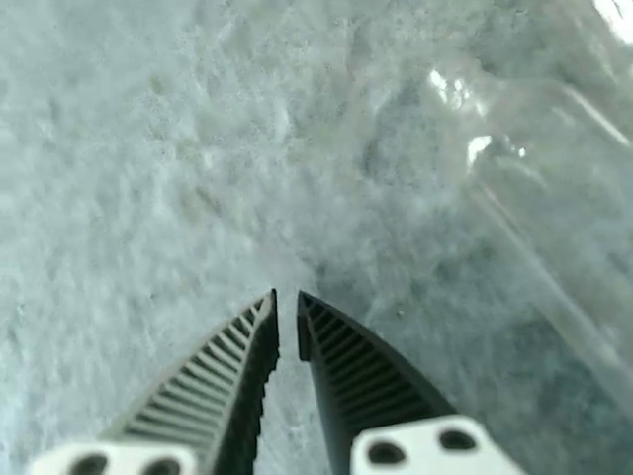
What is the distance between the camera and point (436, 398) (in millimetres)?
84

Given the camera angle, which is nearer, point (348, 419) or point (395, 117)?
point (348, 419)

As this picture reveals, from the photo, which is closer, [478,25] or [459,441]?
[459,441]

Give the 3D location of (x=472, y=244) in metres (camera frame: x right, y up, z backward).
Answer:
(0.045, -0.001, -0.130)

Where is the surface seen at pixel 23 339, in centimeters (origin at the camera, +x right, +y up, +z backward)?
(-11.6, -3.9, -17.8)

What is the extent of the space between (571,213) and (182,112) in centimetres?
13.6

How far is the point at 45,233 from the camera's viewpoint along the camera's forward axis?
18.2cm

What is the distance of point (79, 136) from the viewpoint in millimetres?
184

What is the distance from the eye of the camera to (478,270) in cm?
12.8

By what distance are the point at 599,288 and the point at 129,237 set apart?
6.08 inches

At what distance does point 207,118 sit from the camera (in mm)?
166

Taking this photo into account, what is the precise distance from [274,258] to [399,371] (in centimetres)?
6.8

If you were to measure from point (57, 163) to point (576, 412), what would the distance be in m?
0.202

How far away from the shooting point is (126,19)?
0.186m

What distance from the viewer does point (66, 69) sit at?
19.3 centimetres

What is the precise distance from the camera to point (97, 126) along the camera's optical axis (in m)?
0.182

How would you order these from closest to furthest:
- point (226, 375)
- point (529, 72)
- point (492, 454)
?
point (492, 454)
point (226, 375)
point (529, 72)

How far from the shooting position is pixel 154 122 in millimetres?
173

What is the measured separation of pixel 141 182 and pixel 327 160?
0.243ft

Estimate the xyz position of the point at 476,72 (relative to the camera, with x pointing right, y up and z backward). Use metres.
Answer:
(0.049, 0.052, -0.138)

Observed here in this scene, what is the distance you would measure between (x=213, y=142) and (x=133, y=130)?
0.037 meters

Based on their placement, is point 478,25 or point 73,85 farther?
point 73,85

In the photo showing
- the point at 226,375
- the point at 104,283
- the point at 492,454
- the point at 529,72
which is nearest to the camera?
the point at 492,454
